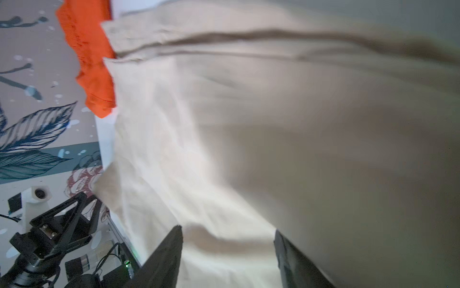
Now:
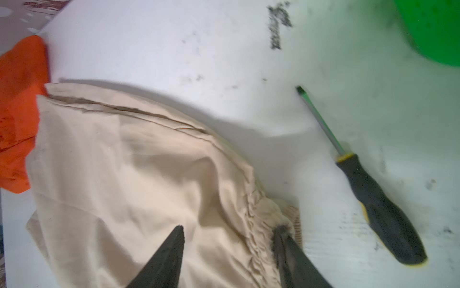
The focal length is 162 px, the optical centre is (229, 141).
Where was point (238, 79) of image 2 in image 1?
out of view
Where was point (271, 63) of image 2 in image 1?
out of view
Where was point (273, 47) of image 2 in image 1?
out of view
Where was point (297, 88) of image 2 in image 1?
out of view
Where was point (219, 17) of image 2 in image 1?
out of view
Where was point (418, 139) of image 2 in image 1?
out of view
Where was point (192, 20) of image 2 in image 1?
out of view
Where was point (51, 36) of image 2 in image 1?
out of view
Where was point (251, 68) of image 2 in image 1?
out of view
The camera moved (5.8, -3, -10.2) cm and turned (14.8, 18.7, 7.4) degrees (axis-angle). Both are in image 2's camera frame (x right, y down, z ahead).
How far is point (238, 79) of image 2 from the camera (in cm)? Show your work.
Same point in image 1: out of view, so can't triangulate
Estimated depth ≈ 19.0 cm
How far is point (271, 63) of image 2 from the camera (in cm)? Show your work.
Same point in image 1: out of view, so can't triangulate
Estimated depth ≈ 17.6 cm
